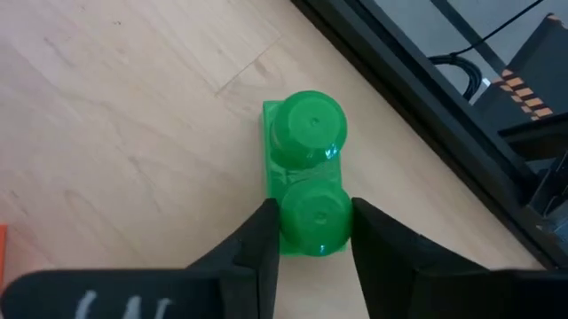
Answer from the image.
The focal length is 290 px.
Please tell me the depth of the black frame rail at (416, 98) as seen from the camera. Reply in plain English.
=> Seen from the camera, the black frame rail at (416, 98) lies at a depth of 12.6 centimeters.
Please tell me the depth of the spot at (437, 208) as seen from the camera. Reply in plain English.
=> Seen from the camera, the spot at (437, 208) lies at a depth of 13.3 centimeters.
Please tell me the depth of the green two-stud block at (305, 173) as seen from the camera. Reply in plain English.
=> Seen from the camera, the green two-stud block at (305, 173) lies at a depth of 10.3 centimeters.
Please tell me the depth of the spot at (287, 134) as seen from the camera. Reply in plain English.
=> Seen from the camera, the spot at (287, 134) lies at a depth of 9.3 centimeters.
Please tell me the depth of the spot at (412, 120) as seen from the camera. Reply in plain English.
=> Seen from the camera, the spot at (412, 120) lies at a depth of 13.2 centimeters.
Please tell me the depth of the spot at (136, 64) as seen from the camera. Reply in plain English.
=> Seen from the camera, the spot at (136, 64) lies at a depth of 11.2 centimeters.
